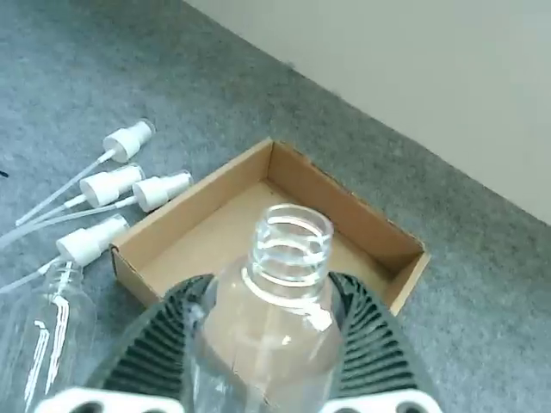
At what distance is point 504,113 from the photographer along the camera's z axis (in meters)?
0.36

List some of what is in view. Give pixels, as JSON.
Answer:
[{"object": "bottle", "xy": [292, 245]}]

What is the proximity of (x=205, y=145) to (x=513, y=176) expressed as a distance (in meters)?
0.30

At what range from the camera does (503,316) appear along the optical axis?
31.3 centimetres

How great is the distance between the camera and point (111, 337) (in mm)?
230

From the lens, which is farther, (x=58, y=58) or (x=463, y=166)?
(x=463, y=166)

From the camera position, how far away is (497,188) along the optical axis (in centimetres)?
40.5

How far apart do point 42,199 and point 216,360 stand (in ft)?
0.79

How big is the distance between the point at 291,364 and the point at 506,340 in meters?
0.28

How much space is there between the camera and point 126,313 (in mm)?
240

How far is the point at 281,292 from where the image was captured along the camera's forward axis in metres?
0.09

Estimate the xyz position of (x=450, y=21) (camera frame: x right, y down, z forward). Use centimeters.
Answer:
(14.6, -16.3, 34.4)

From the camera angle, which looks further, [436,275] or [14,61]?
[14,61]

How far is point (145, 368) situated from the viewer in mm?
79

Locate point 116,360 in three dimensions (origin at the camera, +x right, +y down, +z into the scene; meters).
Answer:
(-0.033, 0.030, 0.077)

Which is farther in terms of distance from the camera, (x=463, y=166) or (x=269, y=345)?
(x=463, y=166)

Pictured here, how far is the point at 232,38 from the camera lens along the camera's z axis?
460mm

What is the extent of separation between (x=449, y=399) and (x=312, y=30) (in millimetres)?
363
